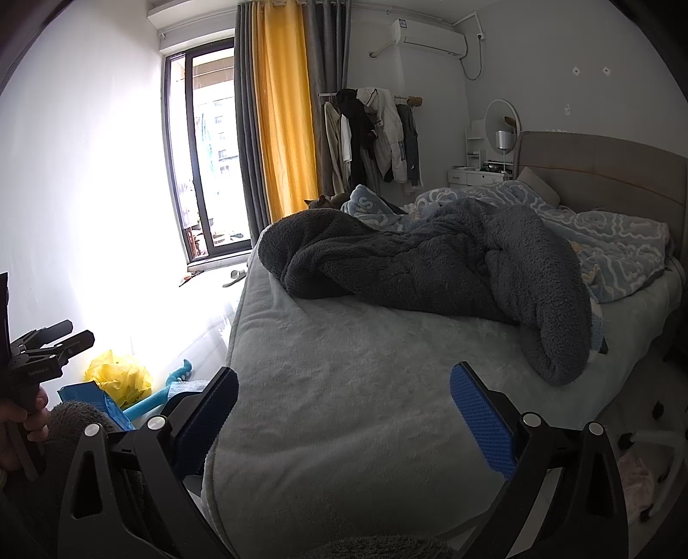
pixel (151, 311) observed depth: 4.7 ft
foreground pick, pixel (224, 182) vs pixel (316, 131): pixel (316, 131)
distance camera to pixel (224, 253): 7.7 ft
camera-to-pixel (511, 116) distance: 5.4 ft
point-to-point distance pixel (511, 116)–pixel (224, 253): 9.9 ft
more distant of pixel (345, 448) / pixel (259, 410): pixel (259, 410)
